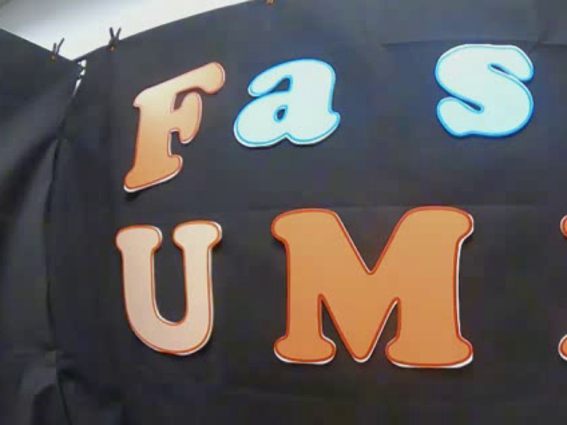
### depth from camera for the point at <551, 115>
0.781 m

### Work out how far the point at <274, 207> is from the point at <566, 63>.
0.756 m

### Under 2.4 m from the camera, the point at <258, 123>?
Yes

### is the point at <147, 4> closer than 0.8 m to the camera
No

### what is distance of the point at <566, 63> to the camera
0.799 m

